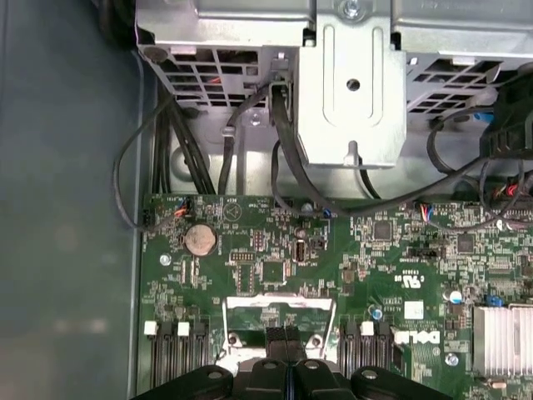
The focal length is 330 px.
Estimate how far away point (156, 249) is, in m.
0.221
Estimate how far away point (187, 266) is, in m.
0.221
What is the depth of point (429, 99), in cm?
20.8
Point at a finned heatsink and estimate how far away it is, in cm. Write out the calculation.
Location: (504, 337)
Endpoints: (503, 307), (503, 375)
Span in pixels = 375 - 307 = 68 px
Actual span: about 4.3 cm
Distance from the camera = focal length * actual span / span in pixels = 330 * 4.3 / 68 = 20.9 cm
